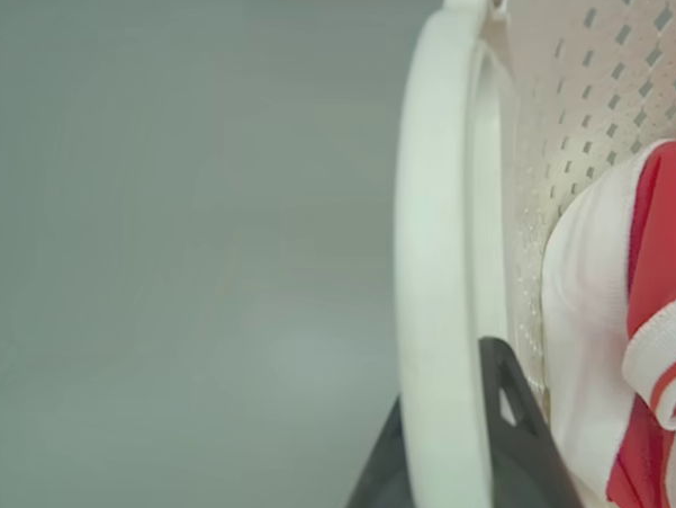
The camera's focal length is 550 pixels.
Which has the larger depth value, pixel (135, 506) or pixel (10, 214)?
Answer:
pixel (10, 214)
If I'm looking through this camera, how far away is pixel (81, 442)? Report lengths in centimeters. Just the number.
Answer:
36.1
Which one is more distant from the lens: pixel (44, 114) or pixel (86, 468)?
Answer:
pixel (44, 114)
From the viewpoint of this shot, is pixel (39, 422) under 20cm away? Write 1 for yes and 0 for no.
Answer:
0
camera to pixel (27, 379) distance pls
Report lengths in centimeters. Just the number.
Answer:
38.9
Tell me how far it is between pixel (135, 506) and pixel (27, 379). Report lengths in centimeters. Just the number.
Answer:
11.4
What's the length of the vector from pixel (10, 214) to pixel (86, 468)? Report lengths in centimeters. Just the number.
Answer:
18.4
